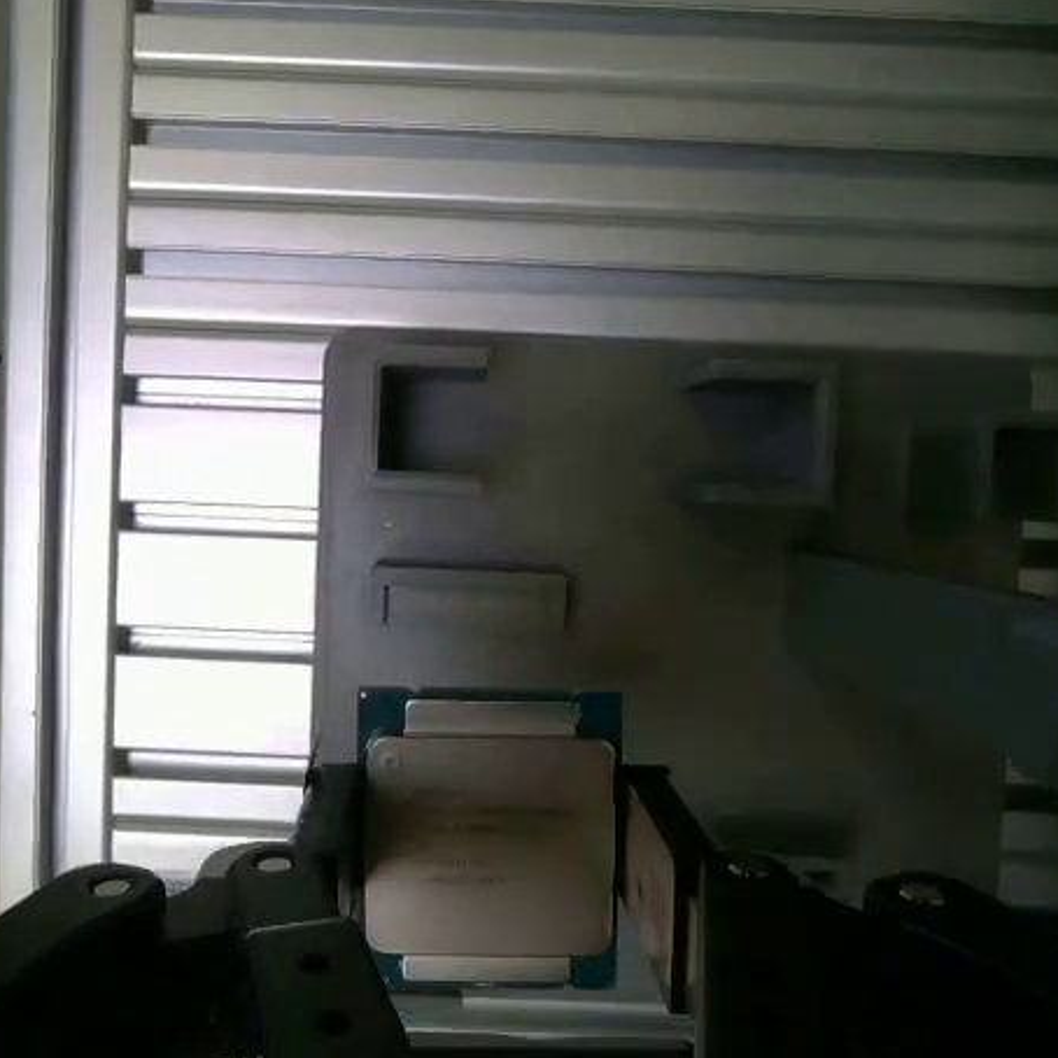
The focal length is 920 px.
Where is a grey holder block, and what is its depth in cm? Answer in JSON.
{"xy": [770, 411], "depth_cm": 27.5}
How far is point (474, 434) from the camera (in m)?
0.28
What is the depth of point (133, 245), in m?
0.29
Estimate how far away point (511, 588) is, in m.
0.27
